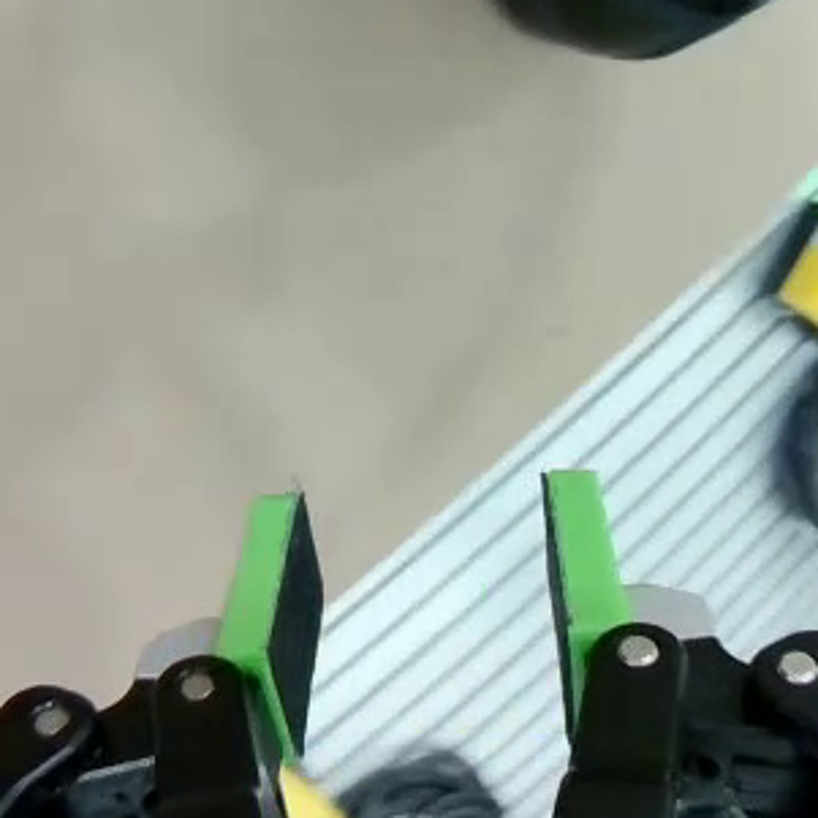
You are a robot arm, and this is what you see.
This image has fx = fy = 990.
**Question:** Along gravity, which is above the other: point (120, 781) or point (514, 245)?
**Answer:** point (120, 781)

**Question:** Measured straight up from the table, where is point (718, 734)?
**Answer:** 23.4cm

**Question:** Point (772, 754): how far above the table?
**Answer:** 23.9cm

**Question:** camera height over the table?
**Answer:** 28.8cm

